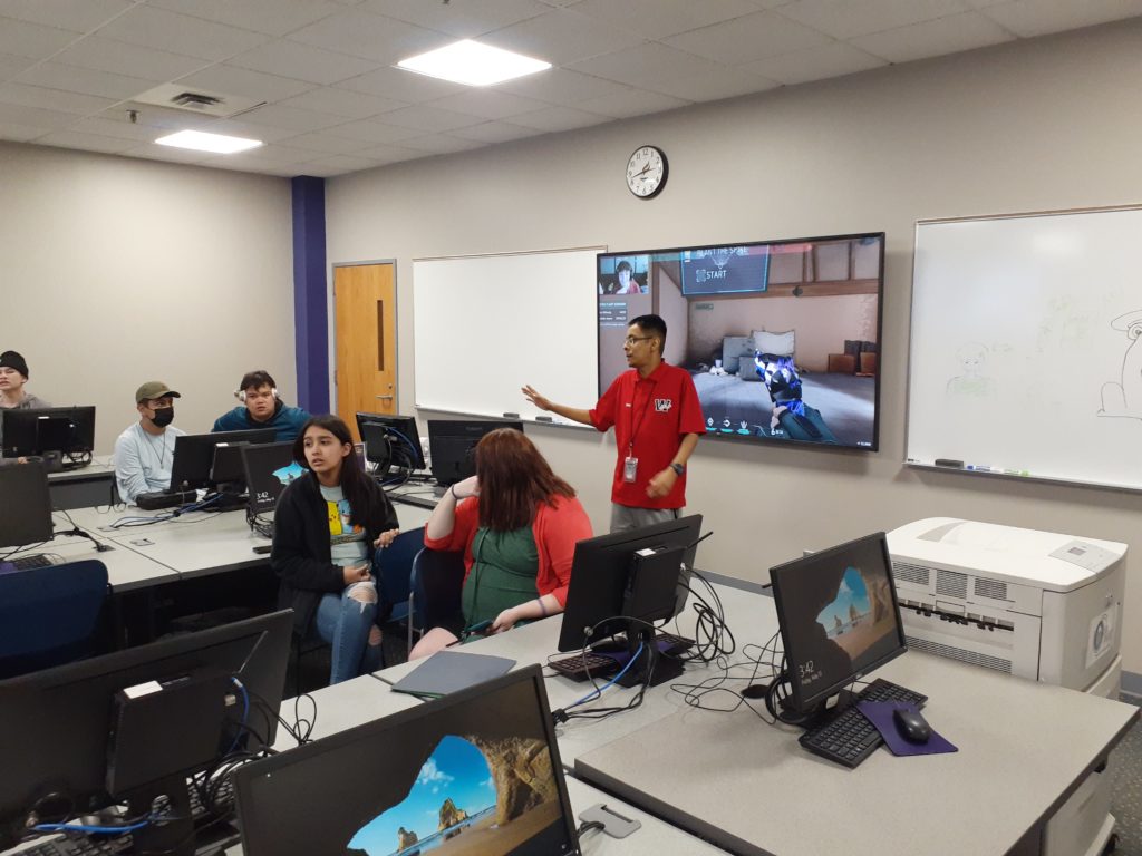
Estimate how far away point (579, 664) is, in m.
2.268
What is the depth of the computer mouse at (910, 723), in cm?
186.4
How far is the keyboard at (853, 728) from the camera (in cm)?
184.3
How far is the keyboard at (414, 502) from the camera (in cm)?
445.7
